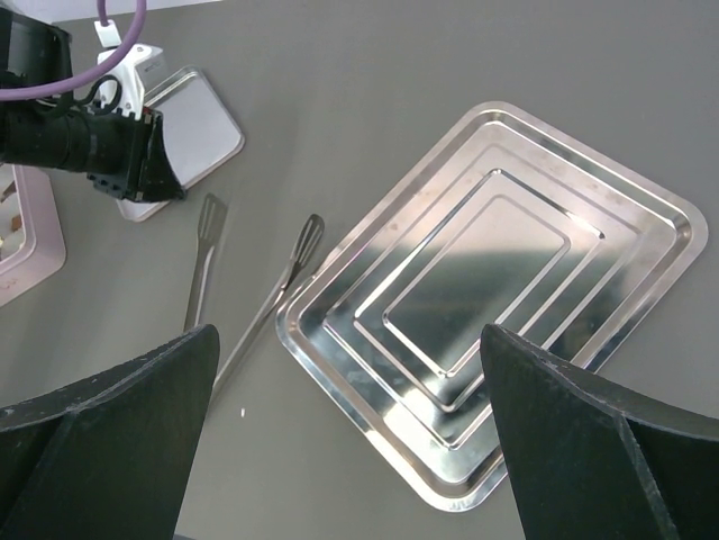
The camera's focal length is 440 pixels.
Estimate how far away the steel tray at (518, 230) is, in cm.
41.9
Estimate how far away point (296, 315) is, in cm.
45.4
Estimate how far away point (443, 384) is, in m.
0.397
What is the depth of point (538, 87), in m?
0.478
